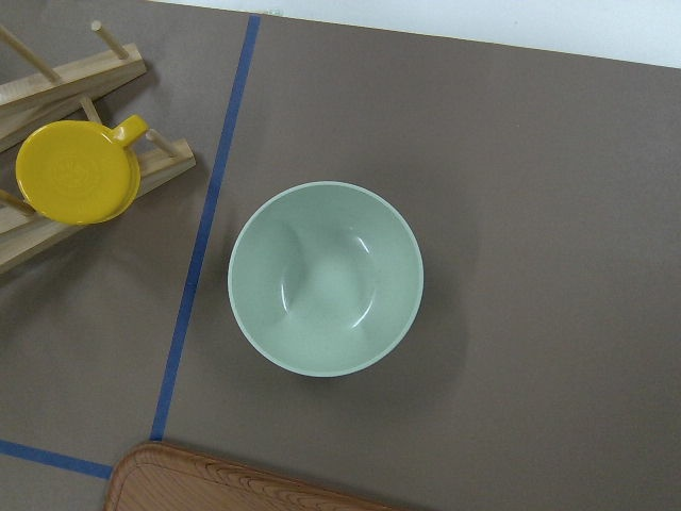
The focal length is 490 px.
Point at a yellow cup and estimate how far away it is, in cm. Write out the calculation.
Position in the image: (77, 165)
Endpoints: (79, 121), (87, 222)
Span in pixels = √((87 - 79)² + (222 - 121)²) = 101 px
Actual span ≈ 6.4 cm
Distance = focal length × actual span / span in pixels = 490 × 6.4 / 101 = 31.0 cm
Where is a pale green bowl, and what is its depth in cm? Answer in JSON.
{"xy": [325, 277], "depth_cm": 38.6}
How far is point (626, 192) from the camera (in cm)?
38.7
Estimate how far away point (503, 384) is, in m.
0.370
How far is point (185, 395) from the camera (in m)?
0.387
